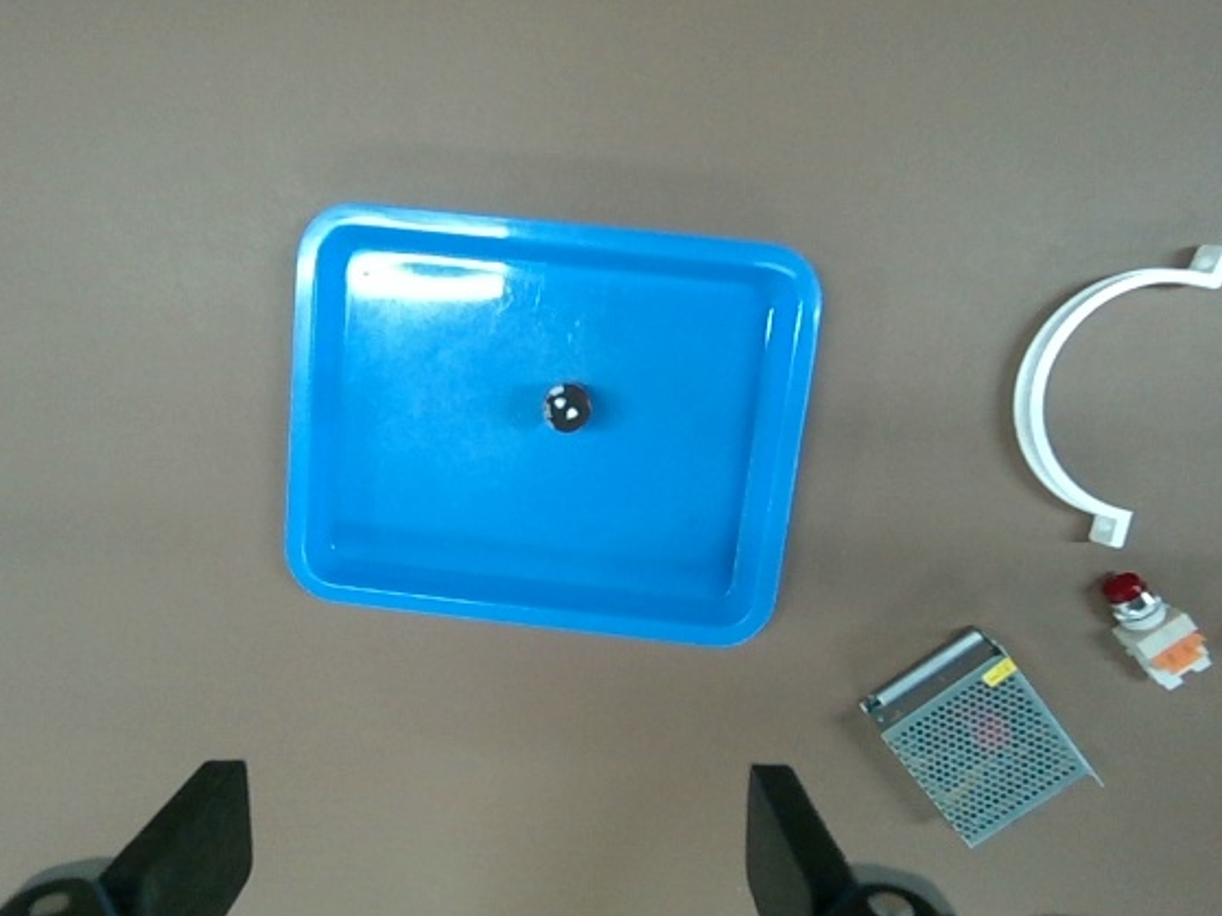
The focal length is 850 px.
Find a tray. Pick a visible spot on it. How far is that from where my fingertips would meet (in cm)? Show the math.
Where the fingertips would meet: pixel (497, 810), depth ≈ 16.4 cm
Tray: pixel (372, 549), depth ≈ 60.3 cm
Ahead = object depth − fingertip depth = 60.3 − 16.4 = 43.9 cm
Right of the fingertips ≈ -11.6 cm
Down from the fingertips ≈ -2.0 cm
Straight-line distance = √(ahead² + right² + down²) = √(43.9² + (-11.6)² + (-2.0)²) = 45.5 cm
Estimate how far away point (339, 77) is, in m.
0.543
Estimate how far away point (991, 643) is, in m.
0.570
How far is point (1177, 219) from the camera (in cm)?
53.6
